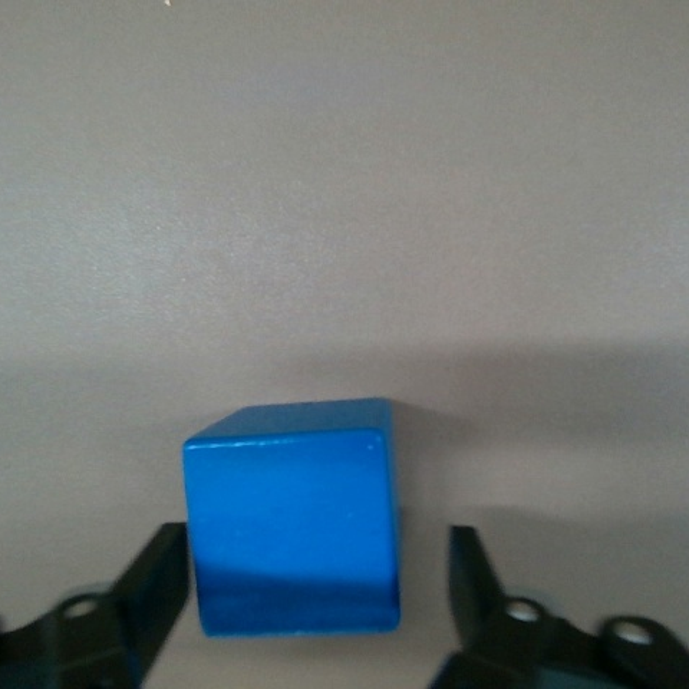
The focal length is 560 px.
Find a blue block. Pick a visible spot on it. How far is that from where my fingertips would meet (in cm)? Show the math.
Where the fingertips would meet: pixel (324, 548), depth ≈ 16.4 cm
Blue block: pixel (289, 481), depth ≈ 12.4 cm
Forward = object depth - fingertip depth = 12.4 - 16.4 = -4.0 cm
Right of the fingertips ≈ -0.5 cm
Down from the fingertips ≈ -3.0 cm
Total distance = √(forward² + right² + down²) = √((-4.0)² + (-0.5)² + (-3.0)²) = 5.0 cm
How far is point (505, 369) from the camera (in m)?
0.17
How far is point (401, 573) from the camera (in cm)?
17.6
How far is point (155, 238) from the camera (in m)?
0.18
